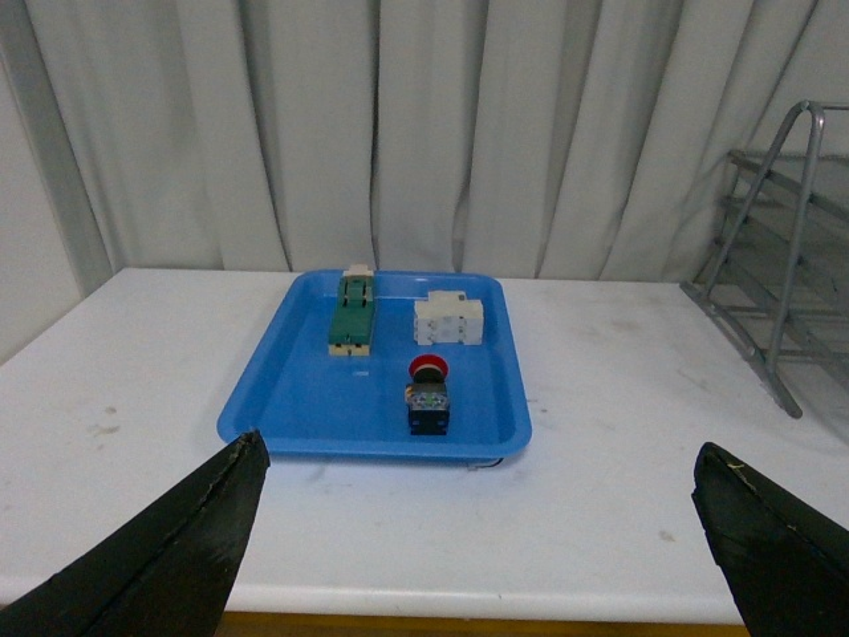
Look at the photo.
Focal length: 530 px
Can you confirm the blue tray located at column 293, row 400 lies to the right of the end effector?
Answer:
No.
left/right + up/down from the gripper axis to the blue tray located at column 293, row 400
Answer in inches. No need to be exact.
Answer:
5 inches left, 10 inches down.
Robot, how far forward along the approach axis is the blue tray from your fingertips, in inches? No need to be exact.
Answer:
About 13 inches.
